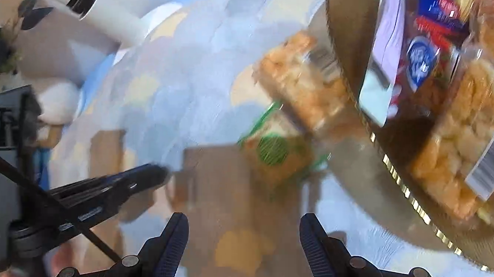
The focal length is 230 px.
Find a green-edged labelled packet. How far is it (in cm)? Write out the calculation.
Location: (281, 154)
Edge pixels: (254, 124), (302, 178)
Size in the image = sqrt((302 - 254)^2 + (178 - 124)^2) = 72 px
True size ≈ 5.3 cm
Distance = focal length * true size / size in the image = 230 * 5.3 / 72 = 16.9 cm
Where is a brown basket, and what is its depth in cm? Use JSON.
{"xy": [394, 199], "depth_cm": 13.3}
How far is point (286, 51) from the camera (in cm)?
14.9
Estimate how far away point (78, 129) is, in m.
0.329
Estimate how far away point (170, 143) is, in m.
0.227
